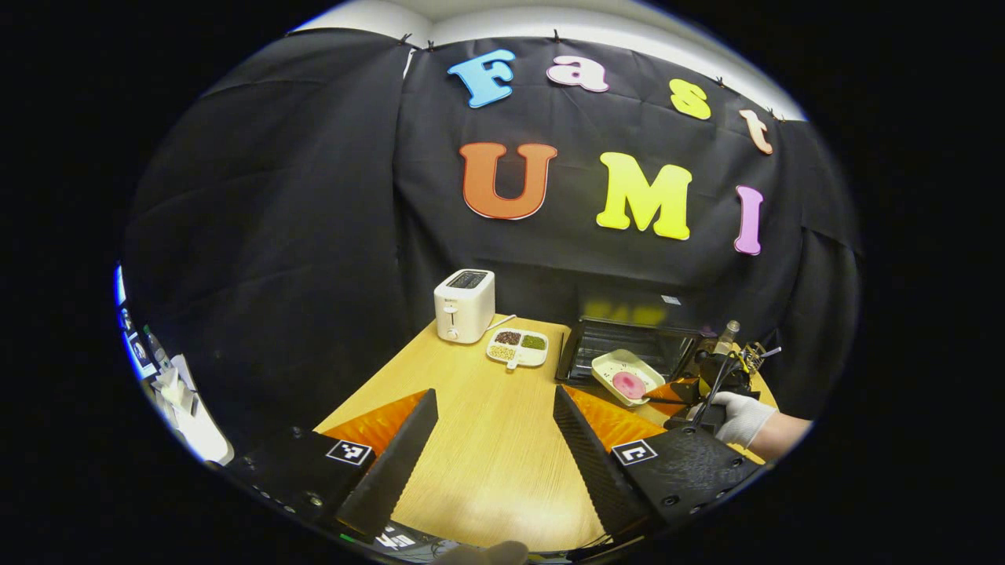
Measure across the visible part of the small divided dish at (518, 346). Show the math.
Real size ≈ 14.6 cm
Opposite edges: (487, 345), (546, 354)
Apparent size = √((546 - 487)² + (354 - 345)²) = 60 px
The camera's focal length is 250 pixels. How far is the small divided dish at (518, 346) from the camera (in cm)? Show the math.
Depth = focal length · real size / apparent size = 250 · 14.6 / 60 = 60.8 cm
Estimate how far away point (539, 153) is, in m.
0.685
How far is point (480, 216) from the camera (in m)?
0.776
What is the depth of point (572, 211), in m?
0.731
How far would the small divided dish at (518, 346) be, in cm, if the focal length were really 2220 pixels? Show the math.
Depth = focal length · real size / apparent size = 2220 · 14.6 / 60 = 540.2 cm
